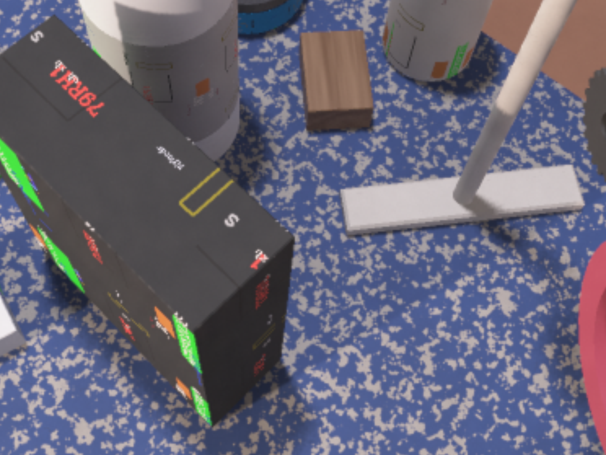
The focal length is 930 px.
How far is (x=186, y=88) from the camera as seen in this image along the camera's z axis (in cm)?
53.0

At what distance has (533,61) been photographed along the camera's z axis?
45.5cm

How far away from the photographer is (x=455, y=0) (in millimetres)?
572

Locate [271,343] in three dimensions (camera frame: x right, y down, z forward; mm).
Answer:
(-18, 64, 519)

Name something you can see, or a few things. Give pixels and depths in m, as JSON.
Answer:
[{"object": "block", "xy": [334, 80], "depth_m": 0.629}, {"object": "box", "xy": [136, 216], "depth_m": 0.393}]

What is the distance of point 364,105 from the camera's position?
623 mm

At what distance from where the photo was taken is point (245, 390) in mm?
561

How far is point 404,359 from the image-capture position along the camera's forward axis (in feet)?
1.92

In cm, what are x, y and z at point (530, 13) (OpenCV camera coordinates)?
(37.3, -35.1, 151.6)

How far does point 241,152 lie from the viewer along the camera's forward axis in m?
0.64

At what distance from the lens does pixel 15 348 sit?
1.886ft

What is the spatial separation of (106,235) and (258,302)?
7.9 centimetres
